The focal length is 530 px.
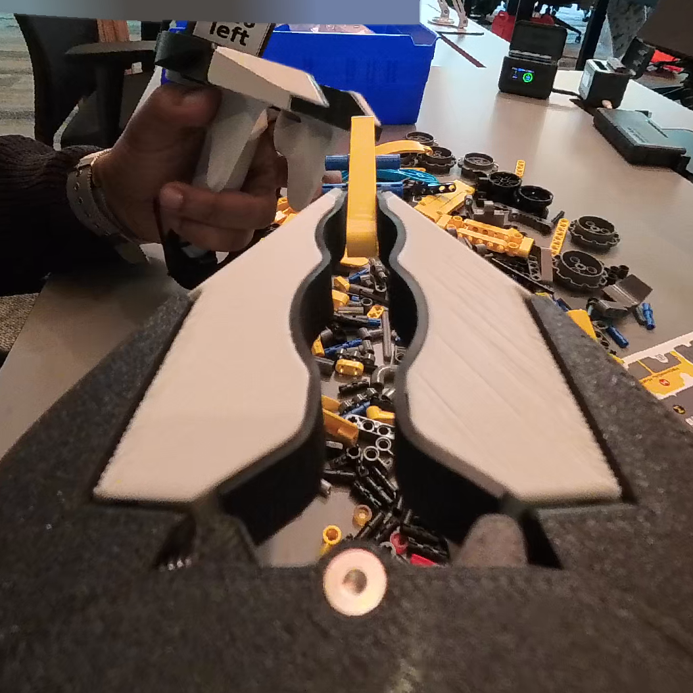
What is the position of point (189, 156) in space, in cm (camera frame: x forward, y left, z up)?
(27.2, 8.3, 10.6)

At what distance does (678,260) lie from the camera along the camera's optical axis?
40.3 centimetres

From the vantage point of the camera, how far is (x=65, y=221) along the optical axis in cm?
33.5

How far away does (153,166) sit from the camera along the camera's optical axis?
0.906 feet

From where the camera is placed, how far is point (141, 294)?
34.7 cm

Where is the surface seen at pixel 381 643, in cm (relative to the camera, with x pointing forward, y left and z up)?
(5.6, -0.4, -2.6)

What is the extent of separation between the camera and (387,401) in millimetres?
283

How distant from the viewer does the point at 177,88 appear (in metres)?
0.226

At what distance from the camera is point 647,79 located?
3309mm

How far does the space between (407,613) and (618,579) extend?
2.4cm

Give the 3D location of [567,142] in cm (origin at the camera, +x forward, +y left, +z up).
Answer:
(57.8, -26.3, 24.8)

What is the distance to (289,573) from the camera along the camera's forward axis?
0.193 feet

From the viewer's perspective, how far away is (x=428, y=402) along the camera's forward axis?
7.8cm
